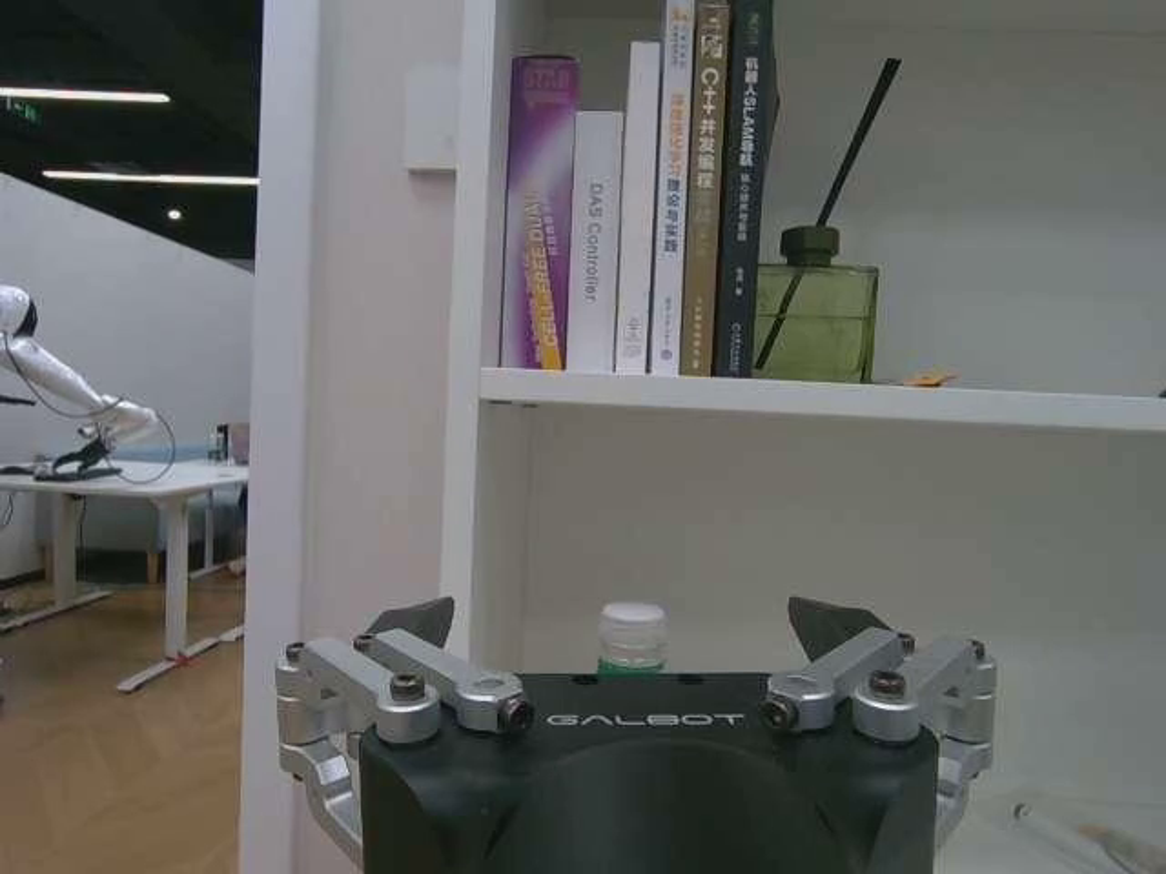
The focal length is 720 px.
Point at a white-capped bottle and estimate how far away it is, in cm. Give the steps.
Position in the image: (633, 638)
Endpoints: (600, 638), (667, 638)
Apparent span = 667 − 600 = 67 px
Physical span ≈ 4.1 cm
Distance from the camera = focal length × physical span ÷ apparent span = 720 × 4.1 ÷ 67 = 44.1 cm
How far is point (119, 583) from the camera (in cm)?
368.1
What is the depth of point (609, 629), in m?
0.428
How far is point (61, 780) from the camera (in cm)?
192.1
